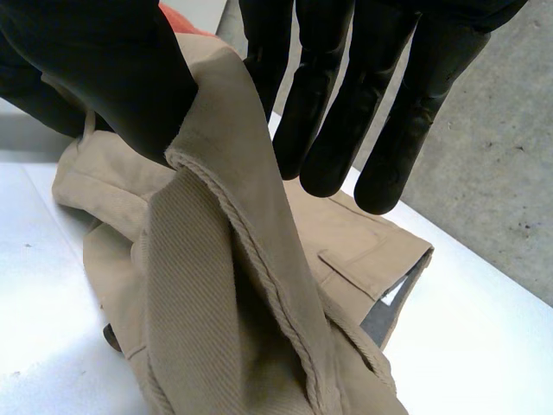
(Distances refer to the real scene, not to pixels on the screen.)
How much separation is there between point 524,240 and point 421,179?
17.8cm

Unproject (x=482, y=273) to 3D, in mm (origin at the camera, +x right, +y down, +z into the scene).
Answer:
(297, 98, 480)

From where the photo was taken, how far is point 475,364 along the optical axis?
0.902 ft

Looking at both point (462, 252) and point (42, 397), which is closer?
point (42, 397)

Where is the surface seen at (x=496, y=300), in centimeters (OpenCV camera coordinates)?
(27.4, 11.8, 41.5)

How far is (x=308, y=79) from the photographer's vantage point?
129 mm

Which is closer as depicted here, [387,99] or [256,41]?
[256,41]

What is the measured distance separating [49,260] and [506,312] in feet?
1.501

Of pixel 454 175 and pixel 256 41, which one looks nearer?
pixel 256 41

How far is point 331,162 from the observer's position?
12.3 cm

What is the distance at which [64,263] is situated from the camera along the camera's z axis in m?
0.178

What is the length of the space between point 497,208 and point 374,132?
0.240 meters

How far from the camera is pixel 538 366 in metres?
0.321

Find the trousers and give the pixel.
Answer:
(234, 258)

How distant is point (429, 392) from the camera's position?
225mm

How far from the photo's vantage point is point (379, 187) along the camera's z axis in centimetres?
11.7

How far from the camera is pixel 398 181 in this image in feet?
0.383

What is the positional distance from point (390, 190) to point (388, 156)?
0.012 metres
